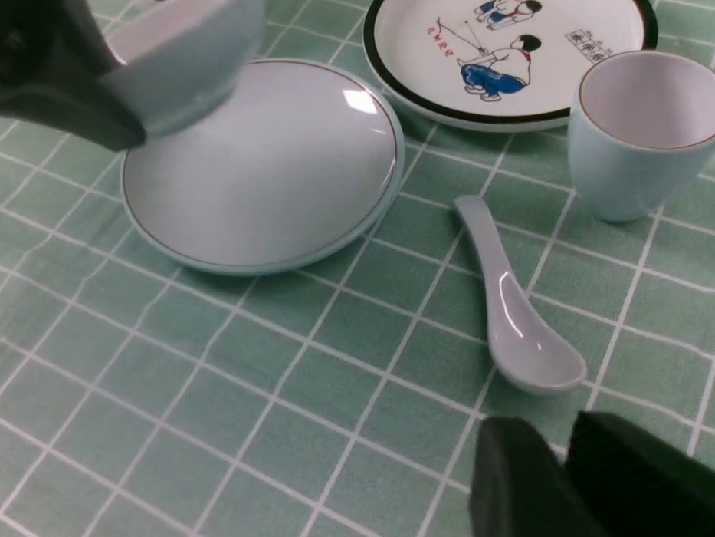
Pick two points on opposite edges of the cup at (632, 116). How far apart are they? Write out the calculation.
Real size: about 7.6 cm
Edges: (592, 66), (685, 182)
Apparent size = sqrt((685 - 592)^2 + (182 - 66)^2) = 149 px
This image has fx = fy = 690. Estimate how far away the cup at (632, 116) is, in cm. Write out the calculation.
Depth = focal length * real size / apparent size = 690 * 7.6 / 149 = 35.2 cm
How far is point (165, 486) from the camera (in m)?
0.354
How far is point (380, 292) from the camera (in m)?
0.401
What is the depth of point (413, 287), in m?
0.400
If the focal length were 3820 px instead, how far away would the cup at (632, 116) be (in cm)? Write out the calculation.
Depth = focal length * real size / apparent size = 3820 * 7.6 / 149 = 194.8 cm
